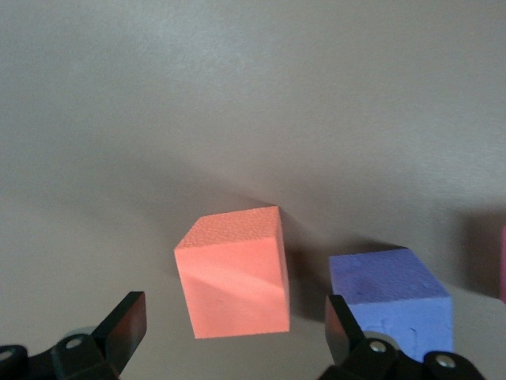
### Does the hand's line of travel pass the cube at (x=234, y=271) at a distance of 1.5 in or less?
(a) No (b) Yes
(b)

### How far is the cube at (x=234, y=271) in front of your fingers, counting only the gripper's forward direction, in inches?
0.4 in

